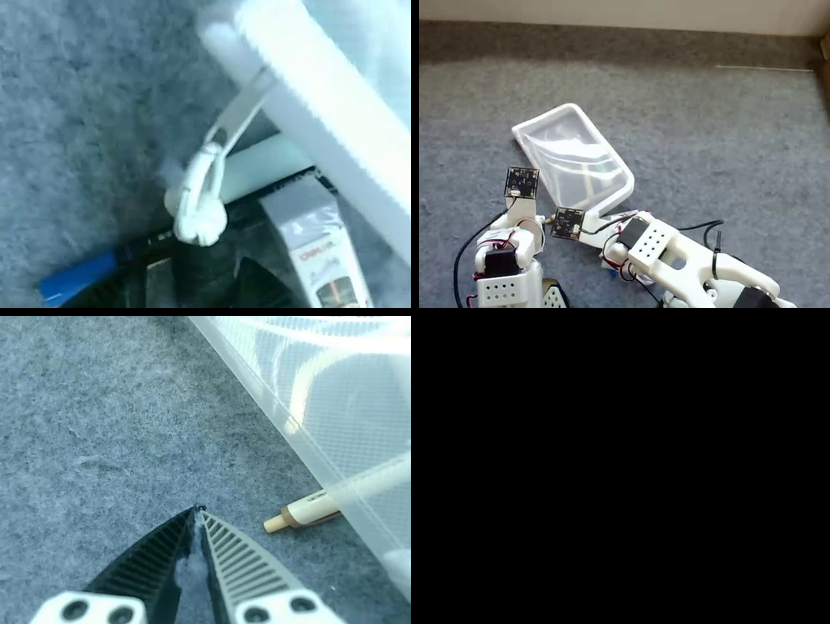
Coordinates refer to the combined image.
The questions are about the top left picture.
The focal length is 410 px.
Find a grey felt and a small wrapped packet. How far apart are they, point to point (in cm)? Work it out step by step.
Grey felt: at (6, 139), depth ≈ 11.5 cm
Small wrapped packet: at (323, 276), depth ≈ 10.8 cm
Offset across the image ≈ 9.3 cm
Depth offset = 11.5 - 10.8 = 0.7 cm
Distance = √(offset across the image² + depth offset²) = √(9.3² + 0.7²) = 9.3 cm
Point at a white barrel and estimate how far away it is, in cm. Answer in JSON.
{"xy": [273, 158], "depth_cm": 11.1}
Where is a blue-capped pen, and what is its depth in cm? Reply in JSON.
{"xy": [75, 278], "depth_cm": 12.4}
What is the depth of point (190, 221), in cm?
10.1
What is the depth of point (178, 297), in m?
0.111
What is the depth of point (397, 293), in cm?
13.5
